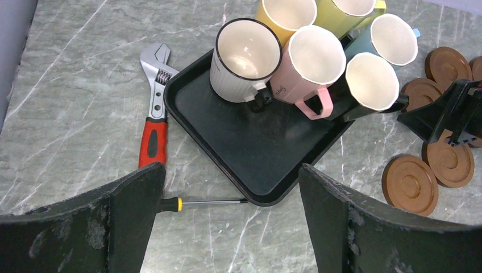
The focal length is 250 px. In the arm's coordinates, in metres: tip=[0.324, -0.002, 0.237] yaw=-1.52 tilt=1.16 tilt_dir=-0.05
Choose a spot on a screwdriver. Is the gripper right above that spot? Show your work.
Screwdriver: at (173, 205)
Going straight down, the gripper lands at: (202, 188)
Gap right in the image ≈ -0.039 m
Gap up in the image ≈ -0.024 m
Image right, in the arm's axes = (cos(yaw), sin(yaw)) = (cos(-1.52), sin(-1.52)) = (0.051, -0.999)
Image up, in the arm's axes = (-sin(yaw), cos(yaw)) = (0.999, 0.051)
Move = gap right · image right + gap up · image up = -0.039 · (0.051, -0.999) + (-0.024) · (0.999, 0.051) = (-0.026, 0.038) m
Target = tip + move = (0.324, -0.002) + (-0.026, 0.038) = (0.298, 0.036) m
Length of the move = √((-0.026)² + 0.038²) = 0.046 m
Lined up (within 0.02 m)? 0.046 ≥ 0.02, so no
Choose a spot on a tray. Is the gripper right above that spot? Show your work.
Tray: at (258, 145)
Going straight down, the gripper lands at: (202, 188)
Gap right in the image ≈ 0.084 m
Gap up in the image ≈ 0.069 m
Image right, in the arm's axes = (cos(yaw), sin(yaw)) = (cos(-1.52), sin(-1.52)) = (0.051, -0.999)
Image up, in the arm's axes = (-sin(yaw), cos(yaw)) = (0.999, 0.051)
Move = gap right · image right + gap up · image up = 0.084 · (0.051, -0.999) + 0.069 · (0.999, 0.051) = (0.073, -0.080) m
Target = tip + move = (0.324, -0.002) + (0.073, -0.080) = (0.397, -0.082) m
Length of the move = √(0.073² + (-0.080)²) = 0.108 m
Lined up (within 0.02 m)? 0.108 ≥ 0.02, so no
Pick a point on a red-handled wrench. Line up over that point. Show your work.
Red-handled wrench: at (160, 72)
Going straight down, the gripper lands at: (202, 188)
Gap right in the image ≈ -0.074 m
Gap up in the image ≈ 0.168 m
Image right, in the arm's axes = (cos(yaw), sin(yaw)) = (cos(-1.52), sin(-1.52)) = (0.051, -0.999)
Image up, in the arm's axes = (-sin(yaw), cos(yaw)) = (0.999, 0.051)
Move = gap right · image right + gap up · image up = -0.074 · (0.051, -0.999) + 0.168 · (0.999, 0.051) = (0.164, 0.082) m
Target = tip + move = (0.324, -0.002) + (0.164, 0.082) = (0.488, 0.080) m
Length of the move = √(0.164² + 0.082²) = 0.183 m
Lined up before moving (within 0.02 m)? 0.183 ≥ 0.02, so no
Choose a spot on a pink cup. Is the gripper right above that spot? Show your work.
Pink cup: at (314, 62)
Going straight down, the gripper lands at: (202, 188)
Gap right in the image ≈ 0.133 m
Gap up in the image ≈ 0.163 m
Image right, in the arm's axes = (cos(yaw), sin(yaw)) = (cos(-1.52), sin(-1.52)) = (0.051, -0.999)
Image up, in the arm's axes = (-sin(yaw), cos(yaw)) = (0.999, 0.051)
Move = gap right · image right + gap up · image up = 0.133 · (0.051, -0.999) + 0.163 · (0.999, 0.051) = (0.170, -0.125) m
Target = tip + move = (0.324, -0.002) + (0.170, -0.125) = (0.494, -0.127) m
Length of the move = √(0.170² + (-0.125)²) = 0.211 m
Lined up (within 0.02 m)? 0.211 ≥ 0.02, so no
